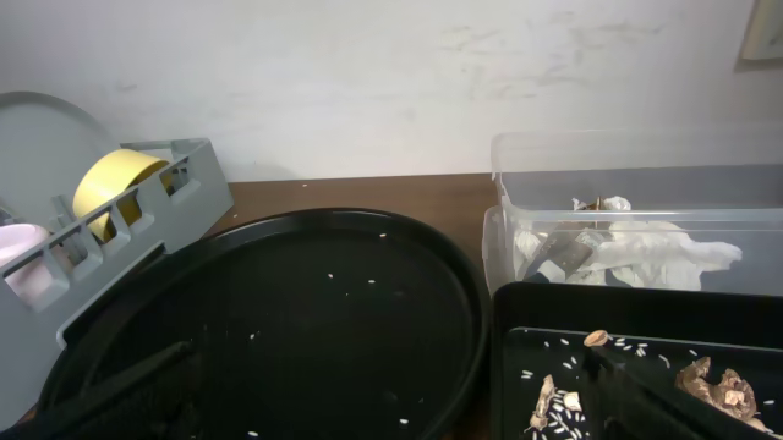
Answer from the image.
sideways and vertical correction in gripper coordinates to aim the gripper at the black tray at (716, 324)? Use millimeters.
Go 236 millimeters to the right and 116 millimeters down.
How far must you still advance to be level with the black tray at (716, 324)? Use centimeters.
Looks like 15.7 centimeters.
